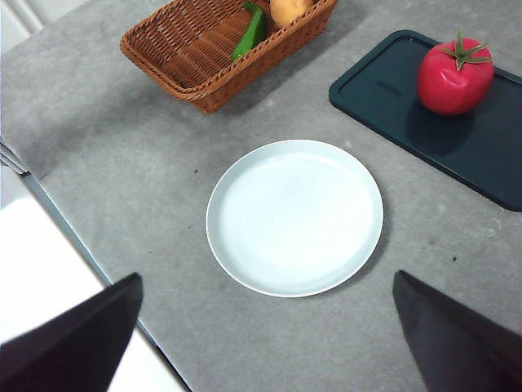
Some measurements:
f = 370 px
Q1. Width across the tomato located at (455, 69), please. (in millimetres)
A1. about 74 mm

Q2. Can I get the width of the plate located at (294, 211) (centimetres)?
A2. about 18.5 cm

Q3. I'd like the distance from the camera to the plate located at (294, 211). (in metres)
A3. about 0.402 m

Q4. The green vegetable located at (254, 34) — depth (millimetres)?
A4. about 508 mm

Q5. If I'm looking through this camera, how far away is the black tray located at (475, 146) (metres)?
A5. about 0.402 m

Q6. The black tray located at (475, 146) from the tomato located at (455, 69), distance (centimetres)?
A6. about 8.6 cm

